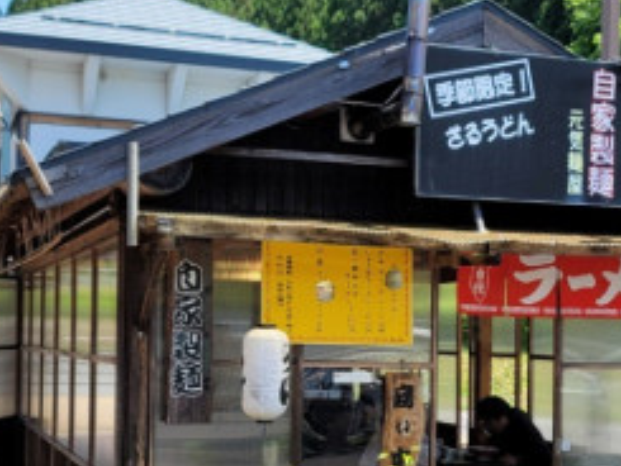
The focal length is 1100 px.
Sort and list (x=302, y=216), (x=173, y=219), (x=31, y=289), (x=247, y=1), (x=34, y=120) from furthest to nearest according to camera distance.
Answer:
1. (x=247, y=1)
2. (x=34, y=120)
3. (x=31, y=289)
4. (x=302, y=216)
5. (x=173, y=219)

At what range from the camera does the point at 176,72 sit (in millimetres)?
21082

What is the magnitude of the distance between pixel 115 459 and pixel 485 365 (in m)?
6.93

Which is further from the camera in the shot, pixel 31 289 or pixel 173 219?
pixel 31 289

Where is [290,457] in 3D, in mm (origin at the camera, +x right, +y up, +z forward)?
(-159, -1768, 8548)

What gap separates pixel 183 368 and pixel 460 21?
3.62 m

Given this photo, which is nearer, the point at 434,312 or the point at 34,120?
the point at 434,312

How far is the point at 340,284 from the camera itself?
8680mm

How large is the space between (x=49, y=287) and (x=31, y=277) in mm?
1769

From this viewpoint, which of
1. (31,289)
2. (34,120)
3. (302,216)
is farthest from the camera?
(34,120)

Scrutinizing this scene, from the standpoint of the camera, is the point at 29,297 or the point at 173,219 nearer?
the point at 173,219

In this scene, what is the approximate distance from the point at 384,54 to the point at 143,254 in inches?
96.0

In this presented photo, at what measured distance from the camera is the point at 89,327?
32.7 feet

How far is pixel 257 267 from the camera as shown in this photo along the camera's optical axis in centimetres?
864

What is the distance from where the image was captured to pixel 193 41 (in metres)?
21.9

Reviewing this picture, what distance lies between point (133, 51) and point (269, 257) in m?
13.1

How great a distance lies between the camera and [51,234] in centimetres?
1116

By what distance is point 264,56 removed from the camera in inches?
851

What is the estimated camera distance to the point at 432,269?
30.1 feet

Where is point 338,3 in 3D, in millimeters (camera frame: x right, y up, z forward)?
(1648, 13155, 64764)

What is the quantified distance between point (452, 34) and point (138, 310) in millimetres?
3388

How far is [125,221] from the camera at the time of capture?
7.92 meters

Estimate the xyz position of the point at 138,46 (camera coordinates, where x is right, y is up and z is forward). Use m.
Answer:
(-3.17, 3.41, 20.79)
